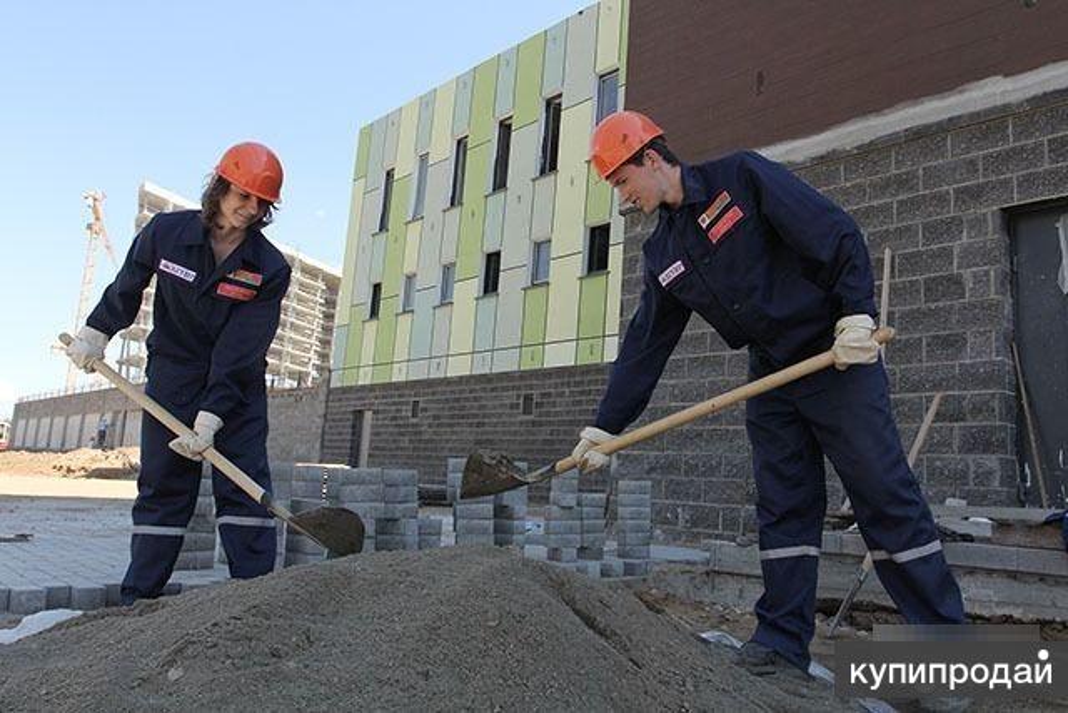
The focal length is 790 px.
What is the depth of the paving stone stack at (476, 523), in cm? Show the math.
Edge pixels: (473, 499), (473, 545)
Actual span ≈ 27.0 cm
Span in the image = 545 − 499 = 46 px
Distance = focal length × actual span / span in the image = 790 × 27.0 / 46 = 463.7 cm
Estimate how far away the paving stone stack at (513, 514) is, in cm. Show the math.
Edge pixels: (512, 490), (512, 546)
Actual span ≈ 34.8 cm
Span in the image = 546 − 490 = 56 px
Distance = focal length × actual span / span in the image = 790 × 34.8 / 56 = 490.9 cm
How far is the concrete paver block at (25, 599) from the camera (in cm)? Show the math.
Edge pixels: (7, 602), (46, 602)
Actual span ≈ 16.9 cm
Span in the image = 46 − 7 = 39 px
Distance = focal length × actual span / span in the image = 790 × 16.9 / 39 = 342.3 cm
